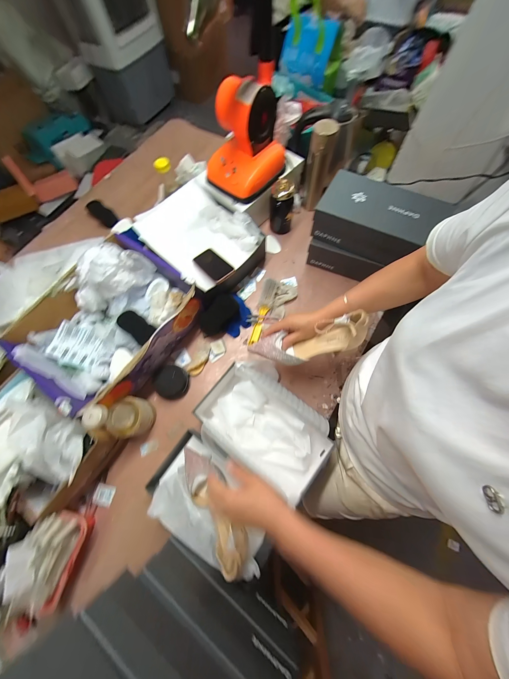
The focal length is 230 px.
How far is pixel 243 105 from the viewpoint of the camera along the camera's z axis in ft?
1.832

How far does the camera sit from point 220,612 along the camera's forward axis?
375 mm

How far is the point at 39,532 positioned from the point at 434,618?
67.7 centimetres

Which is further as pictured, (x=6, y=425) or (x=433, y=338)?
(x=6, y=425)

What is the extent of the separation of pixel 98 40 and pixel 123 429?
2.406 meters

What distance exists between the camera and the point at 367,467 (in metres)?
0.427

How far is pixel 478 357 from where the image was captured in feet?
0.654

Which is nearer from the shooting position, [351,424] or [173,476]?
[351,424]

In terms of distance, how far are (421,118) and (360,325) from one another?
0.666m

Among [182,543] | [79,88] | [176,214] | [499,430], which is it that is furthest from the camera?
[79,88]

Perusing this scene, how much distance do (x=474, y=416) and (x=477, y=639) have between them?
21.0 cm

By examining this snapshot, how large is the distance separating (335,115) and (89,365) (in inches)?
38.91

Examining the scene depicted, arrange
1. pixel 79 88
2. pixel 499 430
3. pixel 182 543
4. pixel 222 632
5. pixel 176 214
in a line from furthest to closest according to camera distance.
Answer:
1. pixel 79 88
2. pixel 176 214
3. pixel 182 543
4. pixel 222 632
5. pixel 499 430

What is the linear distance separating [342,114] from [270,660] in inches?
47.58

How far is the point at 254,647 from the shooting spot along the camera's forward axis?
14.24 inches

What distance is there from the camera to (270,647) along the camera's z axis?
0.384 meters

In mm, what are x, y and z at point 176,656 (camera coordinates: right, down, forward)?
(-100, 404, 289)

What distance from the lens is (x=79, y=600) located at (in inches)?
19.37

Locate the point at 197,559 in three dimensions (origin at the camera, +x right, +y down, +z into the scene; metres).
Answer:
(-0.109, 0.423, 0.437)

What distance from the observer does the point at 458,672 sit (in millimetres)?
204

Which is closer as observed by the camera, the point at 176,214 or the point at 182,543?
the point at 182,543

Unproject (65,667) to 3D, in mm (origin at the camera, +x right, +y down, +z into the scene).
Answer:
(-185, 321, 223)

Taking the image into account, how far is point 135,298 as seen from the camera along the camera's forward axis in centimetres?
65.8
